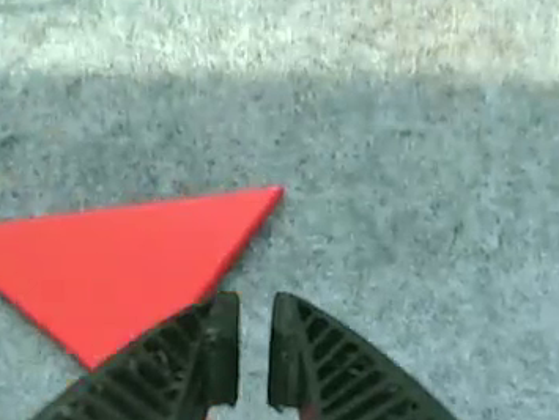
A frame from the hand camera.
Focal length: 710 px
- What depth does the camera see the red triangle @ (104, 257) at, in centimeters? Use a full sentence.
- From where the picture was taken, the red triangle @ (104, 257) is about 19.6 cm away.
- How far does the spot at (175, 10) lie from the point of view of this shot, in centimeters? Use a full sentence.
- Along the camera's viewing axis, the spot at (175, 10) is 21.2 cm out.
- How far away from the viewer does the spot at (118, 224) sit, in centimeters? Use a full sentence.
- The spot at (118, 224) appears at a camera distance of 19.7 cm.
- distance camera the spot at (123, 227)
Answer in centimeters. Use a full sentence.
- The camera sees the spot at (123, 227) at a depth of 19.7 cm.
